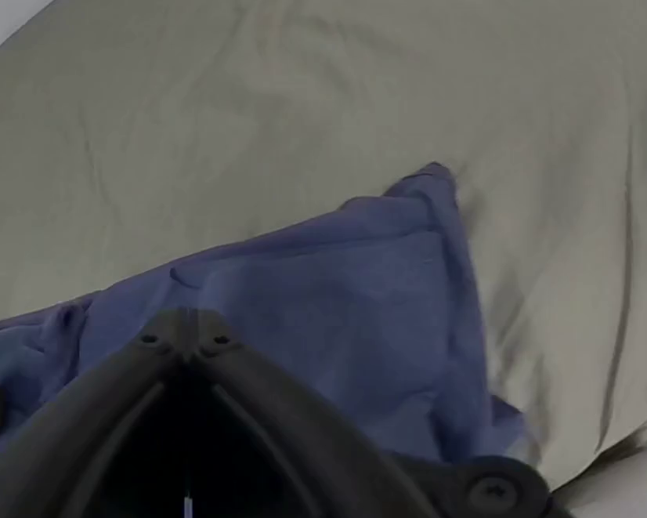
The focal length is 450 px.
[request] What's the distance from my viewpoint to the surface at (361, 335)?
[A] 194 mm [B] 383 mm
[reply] [A] 194 mm
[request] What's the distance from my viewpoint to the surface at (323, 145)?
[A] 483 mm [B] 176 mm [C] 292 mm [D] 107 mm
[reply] [C] 292 mm
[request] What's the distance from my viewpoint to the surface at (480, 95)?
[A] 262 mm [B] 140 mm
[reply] [A] 262 mm
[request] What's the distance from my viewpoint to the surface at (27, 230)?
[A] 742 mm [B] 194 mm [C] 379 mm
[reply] [C] 379 mm
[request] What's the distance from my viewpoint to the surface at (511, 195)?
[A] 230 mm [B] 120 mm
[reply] [A] 230 mm
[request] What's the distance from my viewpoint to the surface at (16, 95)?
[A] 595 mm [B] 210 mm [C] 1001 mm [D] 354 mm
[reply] [A] 595 mm
